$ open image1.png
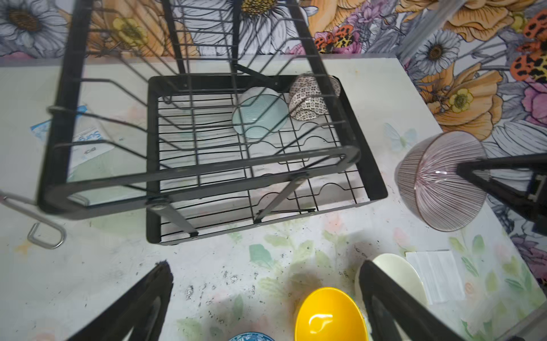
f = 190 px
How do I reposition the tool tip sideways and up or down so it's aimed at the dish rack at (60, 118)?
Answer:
Left 11.5 cm, up 6.1 cm
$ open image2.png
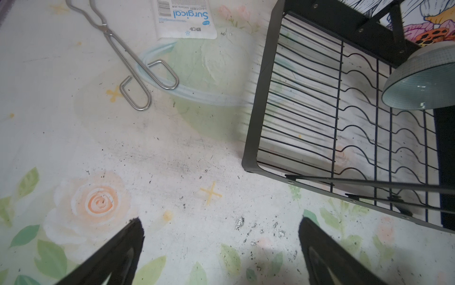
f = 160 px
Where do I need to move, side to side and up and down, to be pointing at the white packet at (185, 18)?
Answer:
Left 5.5 cm, up 13.2 cm
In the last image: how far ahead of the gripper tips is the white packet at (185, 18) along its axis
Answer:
About 25.0 cm
